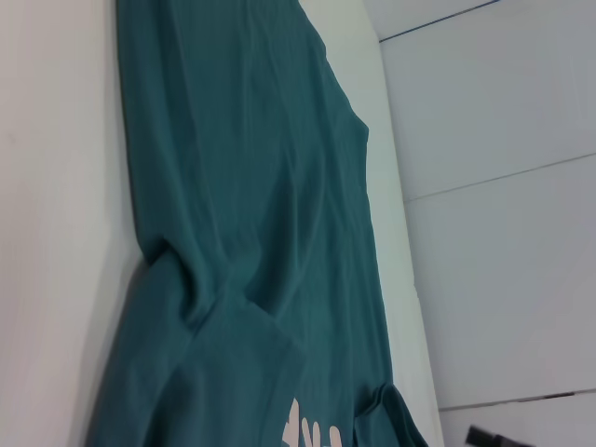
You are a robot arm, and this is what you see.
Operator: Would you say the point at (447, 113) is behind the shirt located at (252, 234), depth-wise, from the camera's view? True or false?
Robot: True.
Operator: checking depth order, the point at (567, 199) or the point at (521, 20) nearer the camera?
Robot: Should be the point at (567, 199).
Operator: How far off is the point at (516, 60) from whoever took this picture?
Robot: Approximately 110.7 cm.
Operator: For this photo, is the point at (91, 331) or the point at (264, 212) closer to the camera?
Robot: That would be the point at (91, 331).
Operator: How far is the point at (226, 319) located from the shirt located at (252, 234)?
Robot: About 10.2 cm, straight-line.
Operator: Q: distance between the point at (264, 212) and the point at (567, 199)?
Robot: Around 75.0 cm, point to point.
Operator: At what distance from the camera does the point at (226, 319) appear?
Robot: It's 27.9 cm away.
